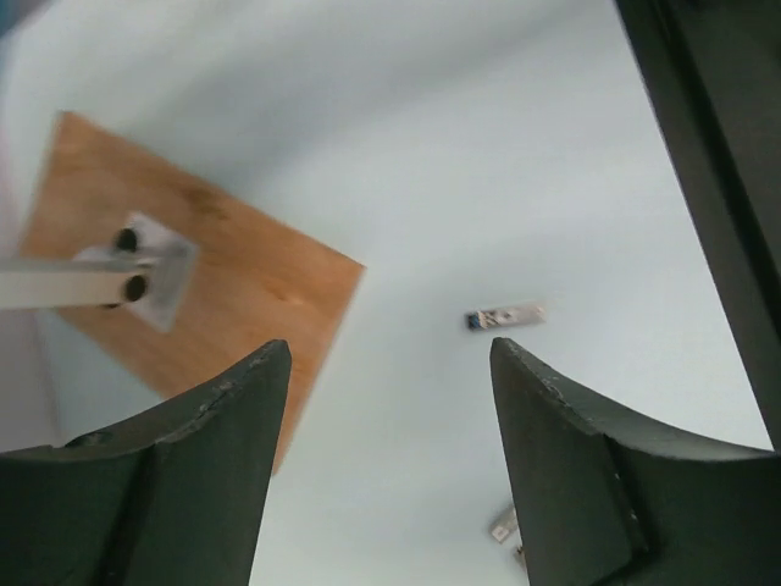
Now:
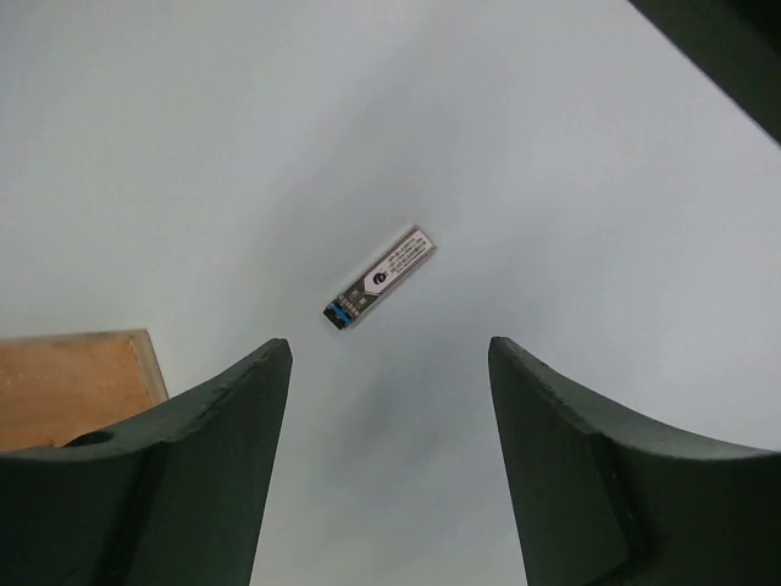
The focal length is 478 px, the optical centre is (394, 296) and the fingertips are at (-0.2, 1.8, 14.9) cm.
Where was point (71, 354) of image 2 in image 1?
[323, 255]
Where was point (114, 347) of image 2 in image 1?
[346, 264]
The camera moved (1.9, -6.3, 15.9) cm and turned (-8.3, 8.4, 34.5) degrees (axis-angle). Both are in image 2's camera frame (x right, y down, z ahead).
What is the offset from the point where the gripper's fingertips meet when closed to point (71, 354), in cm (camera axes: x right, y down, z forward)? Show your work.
Same point in image 1: (323, 255)
Lens distortion: small
Without the rotation = (323, 255) rotated by (8.3, -8.4, -34.5) degrees = (219, 257)
Parallax in x = 219 - 71 = 148 px
Pixels from centre = 219 - 394 = -175 px
Depth = (focal length · move right - pixels from centre · move ahead) / parallax = (478 · 1.9 - (-175) · 15.9) / 148 = (908.2 - (-2782.5)) / 148 = 3690.7 / 148 = 24.9 cm
Right of the camera ≈ -17.1 cm
Down from the camera ≈ 3.0 cm
Offset = (right, down, depth) - fingertips = (-17.1, 3.0, 24.9) - (-0.2, 1.8, 14.9) = (-16.9, 1.2, 10.0) cm
Would closing now pinch that exact spot? no
